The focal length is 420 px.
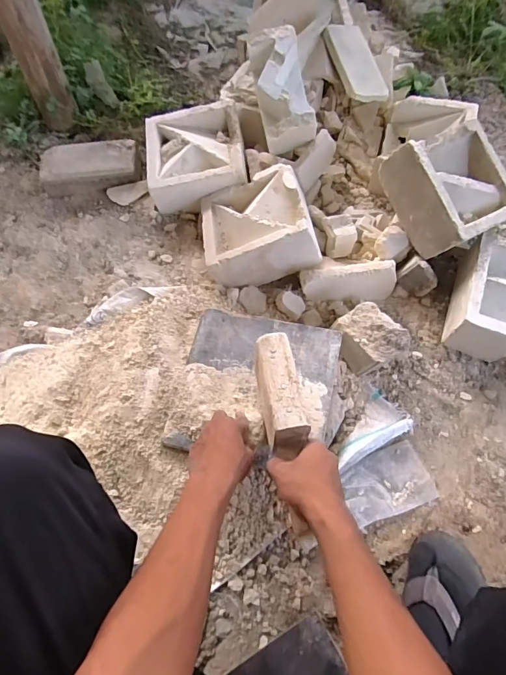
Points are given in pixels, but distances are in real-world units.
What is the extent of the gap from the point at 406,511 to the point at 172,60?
1.29 m

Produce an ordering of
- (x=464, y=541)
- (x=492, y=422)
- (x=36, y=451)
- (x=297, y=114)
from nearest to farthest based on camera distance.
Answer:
1. (x=36, y=451)
2. (x=464, y=541)
3. (x=492, y=422)
4. (x=297, y=114)

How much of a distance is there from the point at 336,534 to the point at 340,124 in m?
0.94

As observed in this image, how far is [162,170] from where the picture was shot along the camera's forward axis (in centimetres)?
88.9

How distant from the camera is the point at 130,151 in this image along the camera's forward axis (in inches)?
37.63

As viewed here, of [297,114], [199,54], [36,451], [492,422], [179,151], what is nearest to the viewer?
[36,451]

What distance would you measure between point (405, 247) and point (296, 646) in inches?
26.66

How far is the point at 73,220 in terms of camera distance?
3.086 ft

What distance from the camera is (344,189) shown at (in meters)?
0.98

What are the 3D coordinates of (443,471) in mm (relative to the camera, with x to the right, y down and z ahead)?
(309, 217, 685)

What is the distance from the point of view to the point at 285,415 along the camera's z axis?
53.6 cm

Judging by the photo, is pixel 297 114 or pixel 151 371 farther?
pixel 297 114

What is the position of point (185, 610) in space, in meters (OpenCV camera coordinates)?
(-0.051, 0.208, 0.323)

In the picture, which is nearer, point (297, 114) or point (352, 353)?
point (352, 353)

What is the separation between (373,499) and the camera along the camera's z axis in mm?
661

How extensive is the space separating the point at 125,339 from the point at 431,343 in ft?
1.85

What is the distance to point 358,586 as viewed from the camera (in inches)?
14.96

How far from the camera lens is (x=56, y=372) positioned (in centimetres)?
73.0

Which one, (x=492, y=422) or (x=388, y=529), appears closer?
(x=388, y=529)

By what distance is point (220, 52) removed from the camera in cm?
124.4

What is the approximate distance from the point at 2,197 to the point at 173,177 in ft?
1.43

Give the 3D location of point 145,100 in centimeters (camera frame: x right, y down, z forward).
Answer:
(-25.8, -56.8, 101.5)

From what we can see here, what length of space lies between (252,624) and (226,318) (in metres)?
0.47
